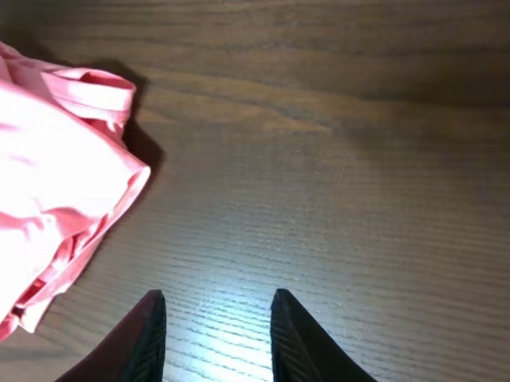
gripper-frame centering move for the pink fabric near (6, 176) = left by 0.150 meters and down by 0.027 meters
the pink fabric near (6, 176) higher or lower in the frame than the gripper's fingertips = higher
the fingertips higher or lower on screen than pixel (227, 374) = higher
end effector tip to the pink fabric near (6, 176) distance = 0.220 meters
